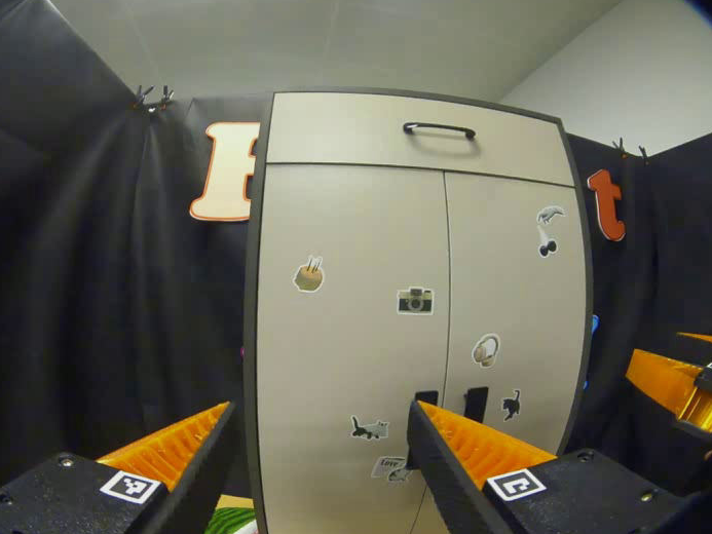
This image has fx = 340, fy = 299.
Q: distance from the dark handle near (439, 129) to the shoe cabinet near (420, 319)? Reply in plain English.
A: Around 31.7 centimetres, point to point.
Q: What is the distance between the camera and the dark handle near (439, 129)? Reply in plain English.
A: Somewhere near 44.9 centimetres.
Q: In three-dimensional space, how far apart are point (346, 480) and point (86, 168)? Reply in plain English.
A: Around 73.6 centimetres.
